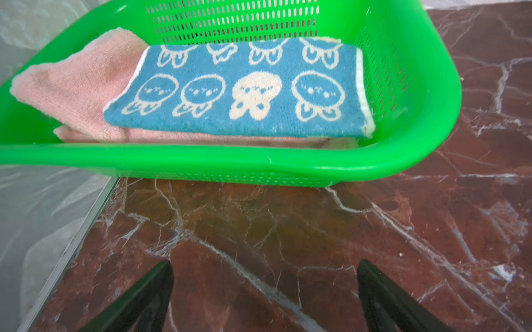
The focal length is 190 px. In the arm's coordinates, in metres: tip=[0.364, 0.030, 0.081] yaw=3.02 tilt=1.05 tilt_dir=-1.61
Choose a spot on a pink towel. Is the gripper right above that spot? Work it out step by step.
Pink towel: at (69, 89)
Where the gripper would land: (276, 281)
Offset right in the picture ≈ -0.201 m
Offset up in the picture ≈ 0.163 m
Picture right, in the arm's axes = (cos(yaw), sin(yaw)) = (cos(3.02), sin(3.02)) = (-0.993, 0.121)
Picture up, in the arm's axes = (-sin(yaw), cos(yaw)) = (-0.121, -0.993)
Move = offset right × picture right + offset up × picture up = -0.201 × (-0.993, 0.121) + 0.163 × (-0.121, -0.993) = (0.180, -0.186) m
Goal = tip + move = (0.364, 0.030) + (0.180, -0.186) = (0.544, -0.156) m
Length of the move = √(0.180² + (-0.186)²) = 0.259 m
Lined up (within 0.02 m)? 0.259 ≥ 0.02, so no
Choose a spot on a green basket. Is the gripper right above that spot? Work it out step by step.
Green basket: at (411, 76)
Where the gripper would land: (276, 281)
Offset right in the picture ≈ 0.100 m
Offset up in the picture ≈ 0.100 m
Picture right, in the arm's axes = (cos(yaw), sin(yaw)) = (cos(3.02), sin(3.02)) = (-0.993, 0.121)
Picture up, in the arm's axes = (-sin(yaw), cos(yaw)) = (-0.121, -0.993)
Move = offset right × picture right + offset up × picture up = 0.100 × (-0.993, 0.121) + 0.100 × (-0.121, -0.993) = (-0.111, -0.087) m
Goal = tip + move = (0.364, 0.030) + (-0.111, -0.087) = (0.253, -0.057) m
Length of the move = √((-0.111)² + (-0.087)²) = 0.141 m
Lined up (within 0.02 m)? 0.141 ≥ 0.02, so no
